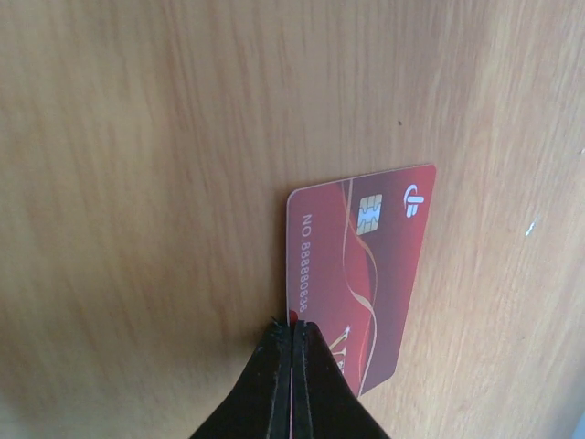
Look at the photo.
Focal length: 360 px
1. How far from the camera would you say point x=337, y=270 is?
~9.8 cm.
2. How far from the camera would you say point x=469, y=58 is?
~9.8 cm.
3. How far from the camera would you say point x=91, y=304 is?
~6.6 cm.
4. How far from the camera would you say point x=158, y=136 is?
~6.2 cm.
